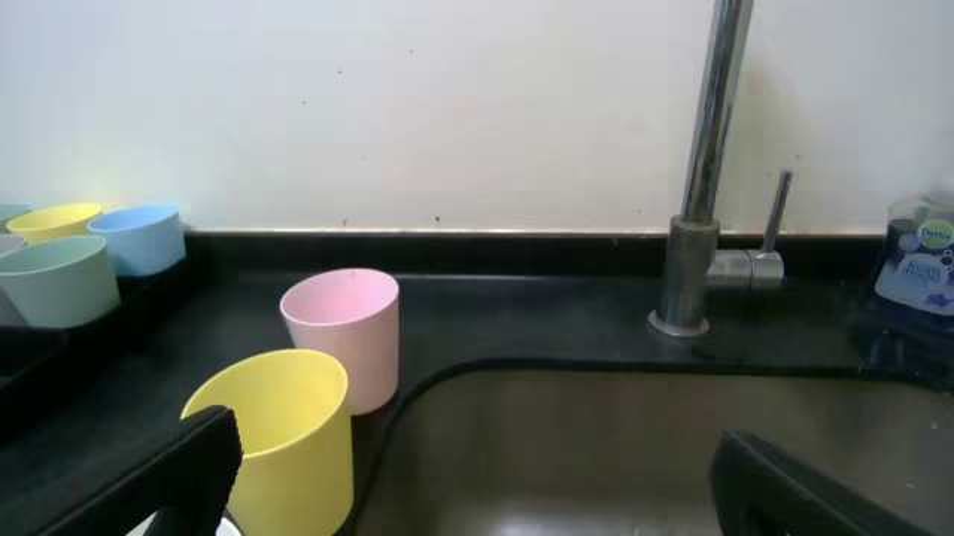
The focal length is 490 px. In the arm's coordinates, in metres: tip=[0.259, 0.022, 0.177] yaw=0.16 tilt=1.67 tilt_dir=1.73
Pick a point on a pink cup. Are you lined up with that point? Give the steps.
Pink cup: at (346, 343)
Going straight down, the gripper lands: below the image
Gap right in the image ≈ -0.096 m
Gap up in the image ≈ 0.154 m
Image right, in the arm's axes = (cos(yaw), sin(yaw)) = (cos(0.16), sin(0.16)) = (0.987, 0.159)
Image up, in the arm's axes = (-sin(yaw), cos(yaw)) = (-0.159, 0.987)
Move = gap right · image right + gap up · image up = -0.096 · (0.987, 0.159) + 0.154 · (-0.159, 0.987) = (-0.119, 0.137) m
New position = tip + move = (0.259, 0.022) + (-0.119, 0.137) = (0.140, 0.159) m
Distance to move = √((-0.119)² + 0.137²) = 0.181 m
Lined up (within 0.02 m)? 0.181 ≥ 0.02, so no
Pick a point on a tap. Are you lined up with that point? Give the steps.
Tap: at (713, 149)
Going straight down, the gripper lands: below the image
Gap right in the image ≈ 0.136 m
Gap up in the image ≈ 0.258 m
Image right, in the arm's axes = (cos(yaw), sin(yaw)) = (cos(0.16), sin(0.16)) = (0.987, 0.159)
Image up, in the arm's axes = (-sin(yaw), cos(yaw)) = (-0.159, 0.987)
Move = gap right · image right + gap up · image up = 0.136 · (0.987, 0.159) + 0.258 · (-0.159, 0.987) = (0.093, 0.276) m
New position = tip + move = (0.259, 0.022) + (0.093, 0.276) = (0.352, 0.298) m
Distance to move = √(0.093² + 0.276²) = 0.291 m
Lined up (within 0.02 m)? 0.291 ≥ 0.02, so no
